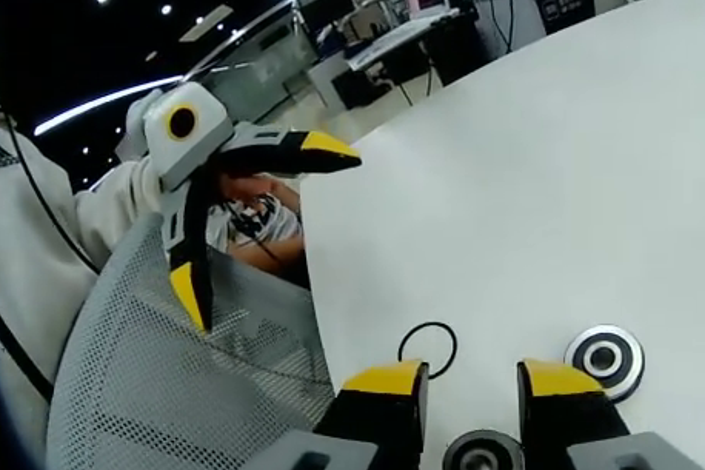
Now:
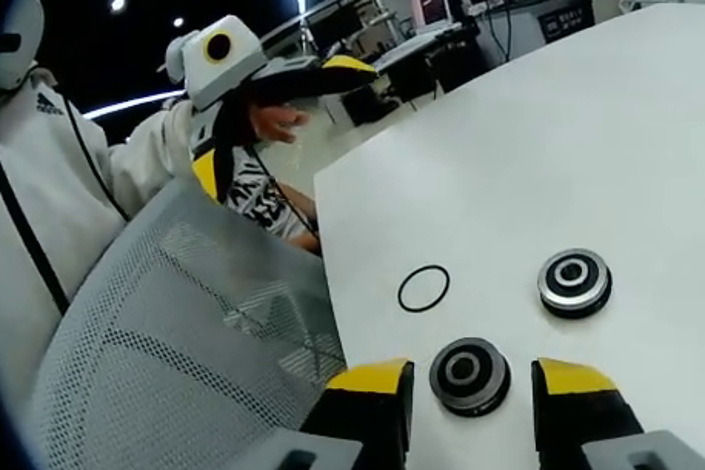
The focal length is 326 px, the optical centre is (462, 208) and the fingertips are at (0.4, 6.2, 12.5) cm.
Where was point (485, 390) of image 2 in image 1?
out of view
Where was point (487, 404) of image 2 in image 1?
out of view
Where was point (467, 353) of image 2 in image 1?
[481, 450]
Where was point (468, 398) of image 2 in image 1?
out of view
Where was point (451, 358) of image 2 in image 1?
[465, 454]
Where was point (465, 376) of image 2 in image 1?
out of view
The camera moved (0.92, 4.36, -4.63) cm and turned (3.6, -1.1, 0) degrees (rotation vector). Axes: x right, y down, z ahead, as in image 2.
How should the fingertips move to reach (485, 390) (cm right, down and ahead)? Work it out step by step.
In image 1: out of view, so can't triangulate
Depth ≈ 14.3 cm
Right of the camera ≈ 1.2 cm
Down from the camera ≈ 9.0 cm
Offset = (right, down, depth) - fingertips = (1.2, 9.0, 14.3) - (0.4, 6.2, 12.5) = (0.8, 2.8, 1.8) cm
Would closing now pinch that exact spot? no
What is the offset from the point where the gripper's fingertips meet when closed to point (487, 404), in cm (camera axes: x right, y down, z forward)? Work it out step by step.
In image 1: out of view, so can't triangulate
Depth ≈ 14.1 cm
Right of the camera ≈ 1.2 cm
Down from the camera ≈ 9.7 cm
Offset = (right, down, depth) - fingertips = (1.2, 9.7, 14.1) - (0.4, 6.2, 12.5) = (0.8, 3.5, 1.6) cm
Would closing now pinch that exact spot? no
